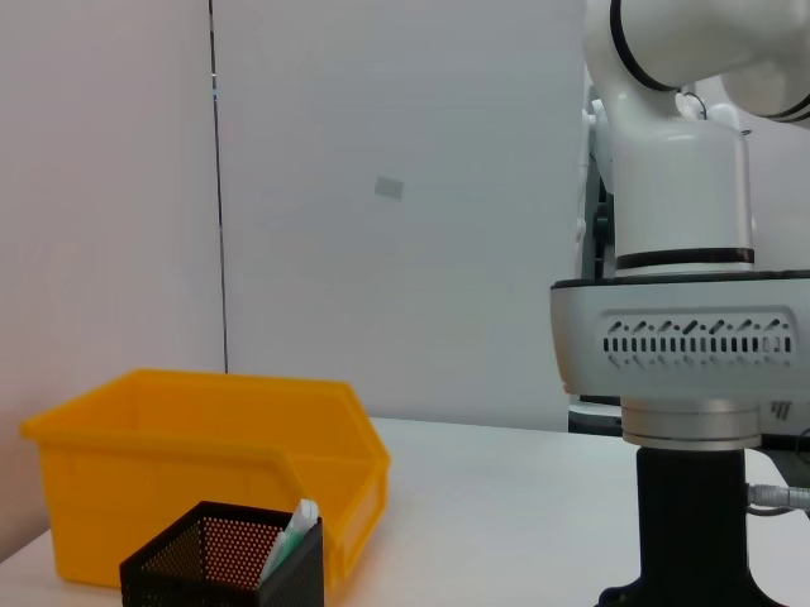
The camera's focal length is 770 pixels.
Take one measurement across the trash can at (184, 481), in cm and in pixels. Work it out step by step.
Physical size ≈ 23.9 cm
Endpoints: (42, 470), (386, 498)
Size in the image = √((386 − 42)² + (498 − 470)²) = 345 px
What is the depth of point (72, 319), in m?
0.650
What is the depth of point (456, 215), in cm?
83.1
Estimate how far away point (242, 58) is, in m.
0.837
